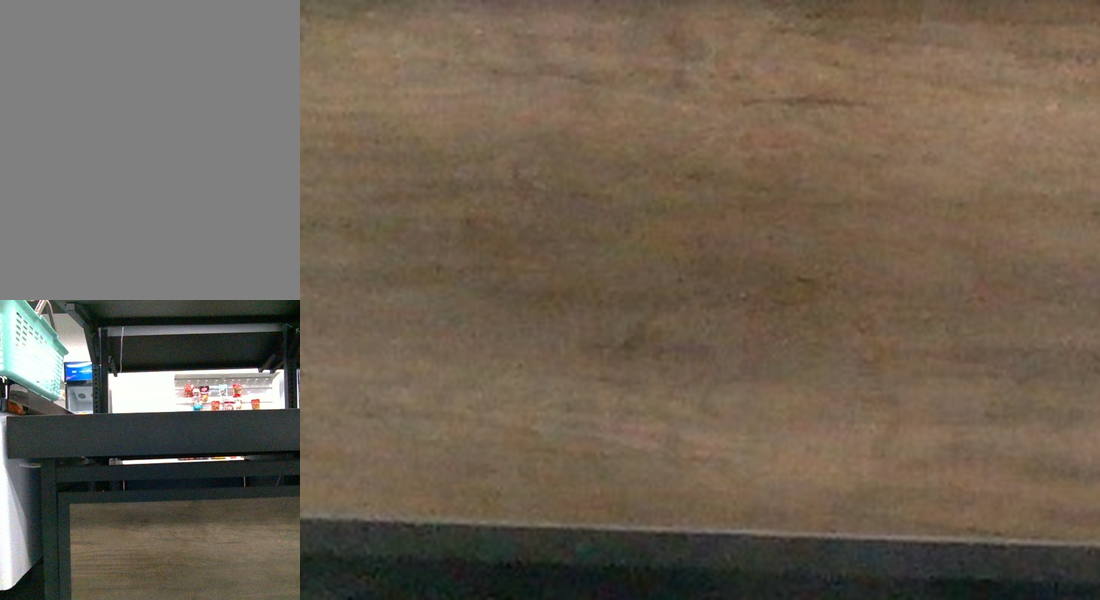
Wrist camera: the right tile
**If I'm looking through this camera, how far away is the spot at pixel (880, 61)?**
25.1 inches

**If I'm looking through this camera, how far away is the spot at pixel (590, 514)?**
31.0 inches

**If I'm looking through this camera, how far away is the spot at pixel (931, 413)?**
28.4 inches

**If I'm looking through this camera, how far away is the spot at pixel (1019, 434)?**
28.4 inches

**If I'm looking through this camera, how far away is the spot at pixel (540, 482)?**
30.8 inches

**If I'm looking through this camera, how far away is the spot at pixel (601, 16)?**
25.5 inches

